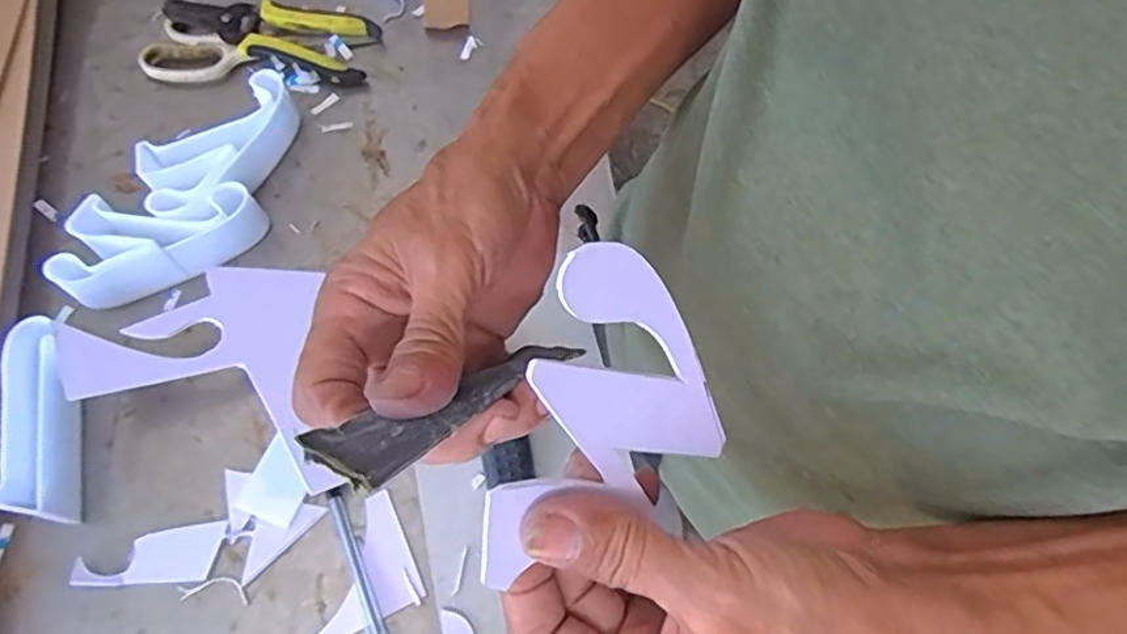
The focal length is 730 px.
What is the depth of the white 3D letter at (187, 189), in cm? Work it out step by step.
Edges: (42, 273), (301, 118)
True span: about 22.1 cm
Apparent span = sqrt((301 - 42)^2 + (273 - 118)^2) = 302 px
Distance from the camera = focal length * true span / apparent span = 730 * 22.1 / 302 = 53.4 cm
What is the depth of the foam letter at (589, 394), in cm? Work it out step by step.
Edges: (613, 241), (499, 591)
True span: about 12.1 cm
Apparent span = sqrt((613 - 499)^2 + (591 - 241)^2) = 368 px
Distance from the camera = focal length * true span / apparent span = 730 * 12.1 / 368 = 24.0 cm
